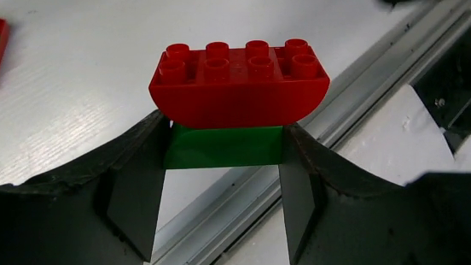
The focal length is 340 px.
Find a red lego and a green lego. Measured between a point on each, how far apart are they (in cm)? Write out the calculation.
Red lego: at (220, 86), depth: about 11.7 cm
Green lego: at (254, 146), depth: about 13.1 cm
Gap across the image: about 2.7 cm
Depth gap = 13.1 - 11.7 = 1.4 cm
Straight-line distance = sqrt(gap across the image^2 + depth gap^2) = sqrt(2.7^2 + 1.4^2) = 3.0 cm
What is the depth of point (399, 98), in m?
0.428
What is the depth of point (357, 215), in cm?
5.2
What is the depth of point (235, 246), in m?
0.349
